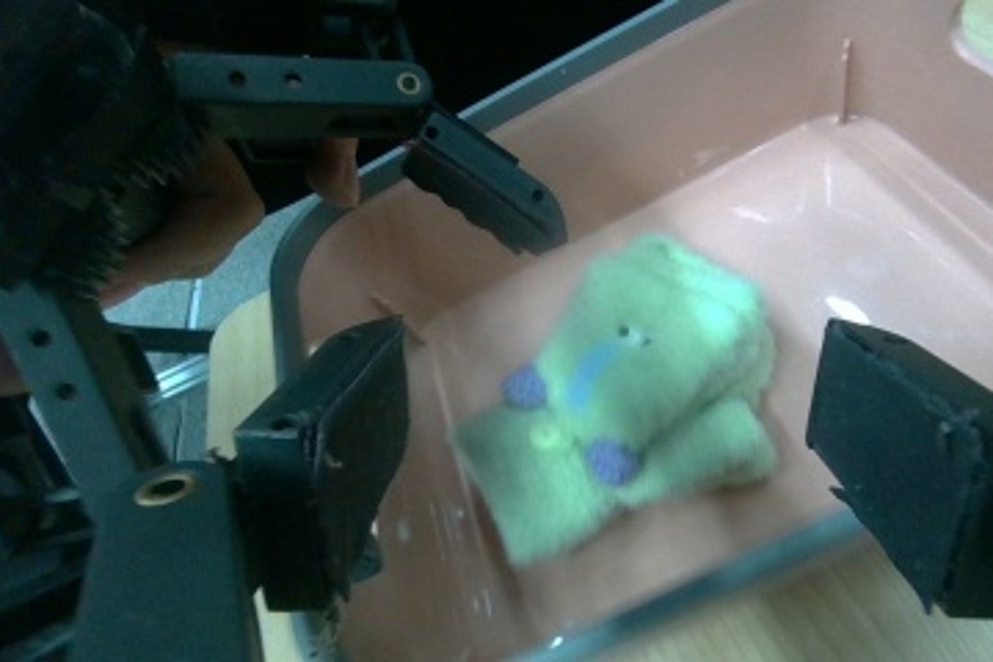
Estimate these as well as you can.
**What's your best estimate of how long the folded green cloth @ [624, 398] is? Use cm. A rough figure will do.**
At full length, the folded green cloth @ [624, 398] measures close to 12 cm.

**Determine the physical width of the folded green cloth @ [624, 398]. Use cm. A rough figure will do.**
Edge to edge, the folded green cloth @ [624, 398] spans 8 cm.

